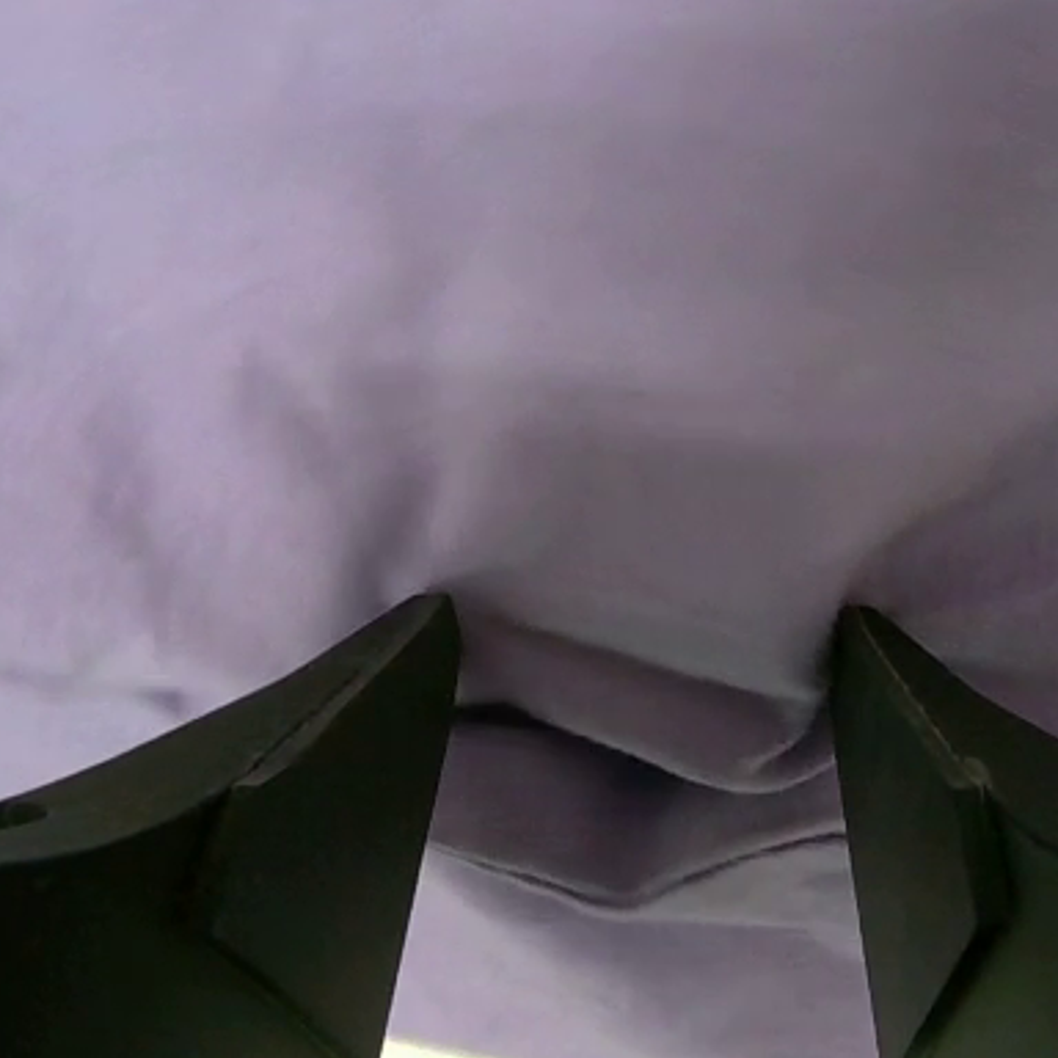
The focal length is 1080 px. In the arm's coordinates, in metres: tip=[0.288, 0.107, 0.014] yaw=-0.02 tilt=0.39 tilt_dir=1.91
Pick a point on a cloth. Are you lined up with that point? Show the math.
Cloth: pixel (662, 249)
Going straight down, the gripper lands at: (638, 635)
Offset right in the image ≈ 0.003 m
Offset up in the image ≈ 0.054 m
Image right, in the arm's axes = (cos(yaw), sin(yaw)) = (cos(-0.02), sin(-0.02)) = (1.000, -0.020)
Image up, in the arm's axes = (-sin(yaw), cos(yaw)) = (0.020, 1.000)
Move = offset right · image right + offset up · image up = 0.003 · (1.000, -0.020) + 0.054 · (0.020, 1.000) = (0.004, 0.054) m
Target = tip + move = (0.288, 0.107) + (0.004, 0.054) = (0.292, 0.161) m
Length of the move = √(0.004² + 0.054²) = 0.054 m
Lined up (within 0.02 m)? 0.054 ≥ 0.02, so no
